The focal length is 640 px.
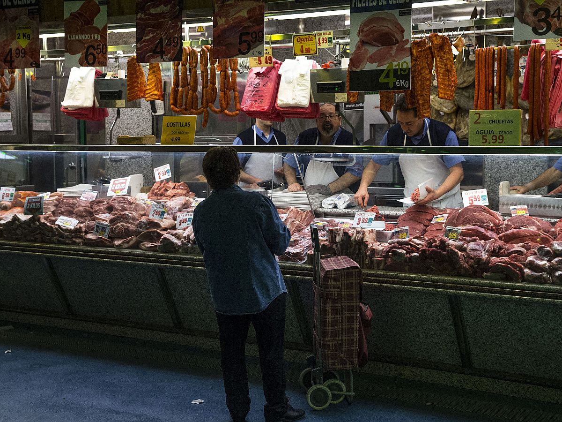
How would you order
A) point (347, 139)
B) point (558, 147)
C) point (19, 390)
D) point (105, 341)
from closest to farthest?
point (558, 147) < point (19, 390) < point (105, 341) < point (347, 139)

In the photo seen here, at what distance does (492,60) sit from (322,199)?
2.03 meters

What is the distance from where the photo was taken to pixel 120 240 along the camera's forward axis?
499 centimetres

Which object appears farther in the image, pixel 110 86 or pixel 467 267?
pixel 110 86

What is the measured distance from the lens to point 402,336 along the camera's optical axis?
14.0 ft

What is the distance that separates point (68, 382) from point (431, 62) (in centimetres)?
358

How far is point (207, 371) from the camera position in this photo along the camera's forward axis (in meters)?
4.70

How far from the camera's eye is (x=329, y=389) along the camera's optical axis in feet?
13.1

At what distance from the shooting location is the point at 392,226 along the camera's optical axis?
178 inches

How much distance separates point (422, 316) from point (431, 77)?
6.59ft

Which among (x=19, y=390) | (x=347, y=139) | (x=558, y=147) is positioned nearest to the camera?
(x=558, y=147)

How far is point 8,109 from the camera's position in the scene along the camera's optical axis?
967 centimetres

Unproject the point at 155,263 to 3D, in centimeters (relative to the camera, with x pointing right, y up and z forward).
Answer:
(-93, -39, 471)

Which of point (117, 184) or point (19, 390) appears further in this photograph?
point (117, 184)

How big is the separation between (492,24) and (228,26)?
197 cm

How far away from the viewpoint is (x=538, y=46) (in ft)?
16.5

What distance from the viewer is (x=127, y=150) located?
5012 millimetres

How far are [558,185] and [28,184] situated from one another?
4.51m

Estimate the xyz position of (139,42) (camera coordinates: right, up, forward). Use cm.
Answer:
(-111, 132, 502)

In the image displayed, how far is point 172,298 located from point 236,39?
6.72 ft

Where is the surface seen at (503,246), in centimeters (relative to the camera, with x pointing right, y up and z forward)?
(142, -23, 404)

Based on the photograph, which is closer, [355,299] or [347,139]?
[355,299]

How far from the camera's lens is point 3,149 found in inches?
223
